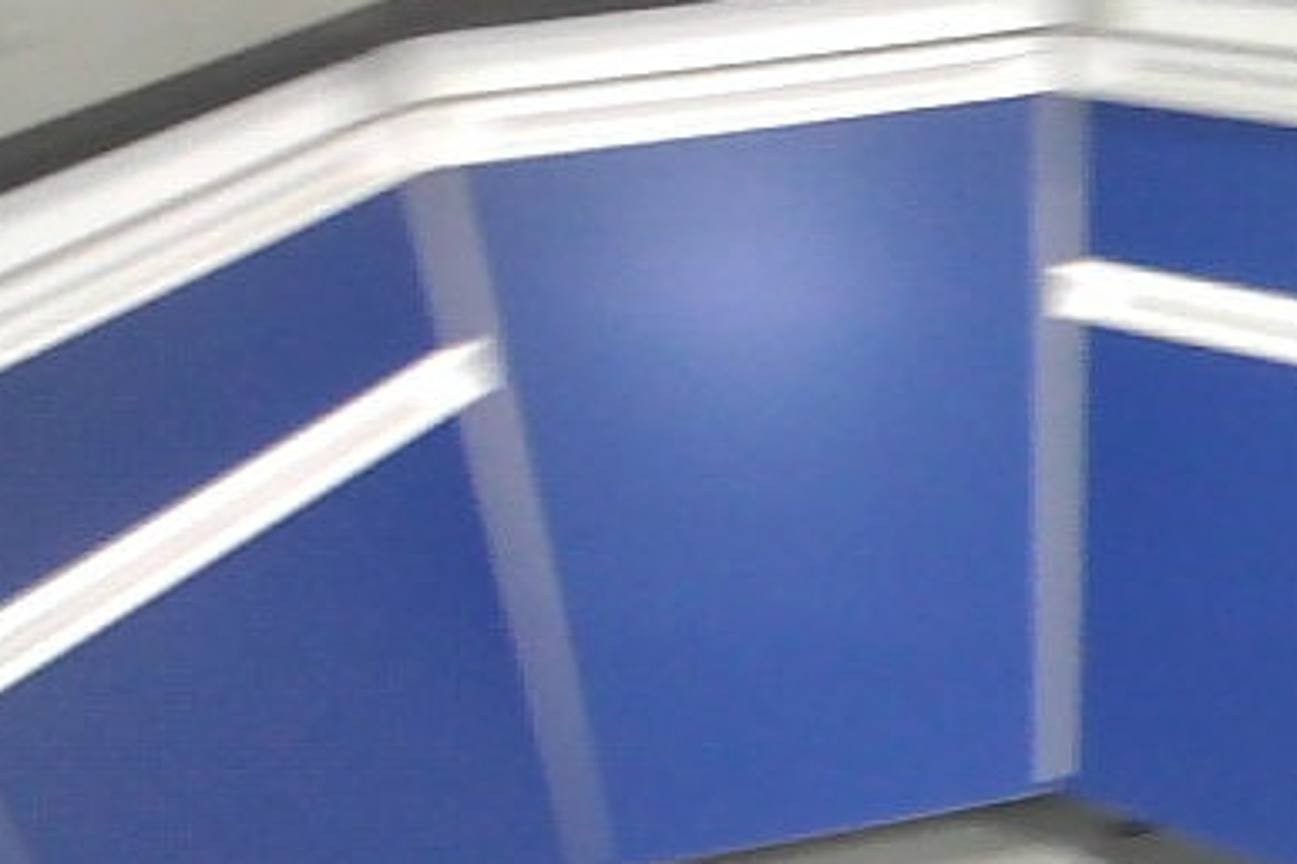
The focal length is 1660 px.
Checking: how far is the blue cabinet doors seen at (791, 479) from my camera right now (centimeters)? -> about 110.8 cm
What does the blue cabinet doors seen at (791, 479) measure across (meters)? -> about 0.337 m
